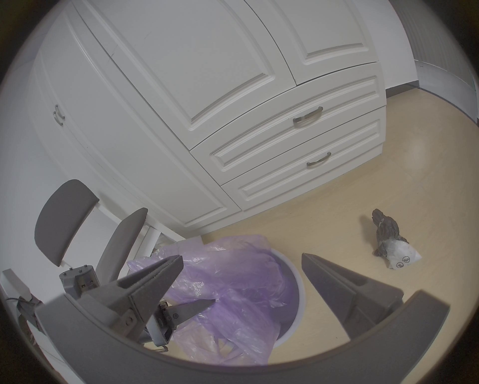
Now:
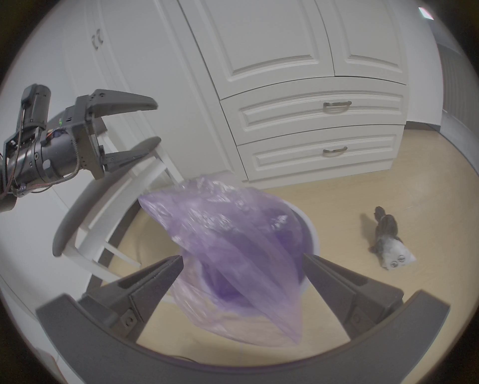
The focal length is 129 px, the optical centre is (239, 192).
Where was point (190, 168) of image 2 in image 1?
[186, 213]
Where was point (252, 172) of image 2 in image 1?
[244, 203]
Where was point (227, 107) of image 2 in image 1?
[198, 155]
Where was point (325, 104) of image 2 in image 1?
[295, 120]
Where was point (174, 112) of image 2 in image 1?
[152, 171]
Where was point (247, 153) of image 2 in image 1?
[232, 189]
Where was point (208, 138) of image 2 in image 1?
[192, 186]
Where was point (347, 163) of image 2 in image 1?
[335, 166]
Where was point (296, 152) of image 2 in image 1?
[280, 174]
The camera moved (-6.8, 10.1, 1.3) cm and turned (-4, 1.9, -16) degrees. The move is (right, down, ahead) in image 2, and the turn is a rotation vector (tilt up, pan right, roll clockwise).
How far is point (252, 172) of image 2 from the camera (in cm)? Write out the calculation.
Match in image 1: (244, 203)
Lens distortion: small
Corrected for the turn = (244, 203) rotated by (4, -1.9, 16) degrees = (238, 194)
Disparity in y = 194 − 172 = 22 px
Pixels from centre = 194 − 192 = 2 px
Depth = (focal length × move down − pixels from centre × move ahead) ÷ disparity = (129 × 10.1 − 2 × 1.3) ÷ 22 = (1302.9 − 2.6) ÷ 22 = 1300.3 ÷ 22 = 59.1 cm
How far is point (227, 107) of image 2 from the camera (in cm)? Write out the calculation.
Match in image 1: (198, 155)
Lens distortion: too large to triangulate
Depth by eye ≈ 39.9 cm
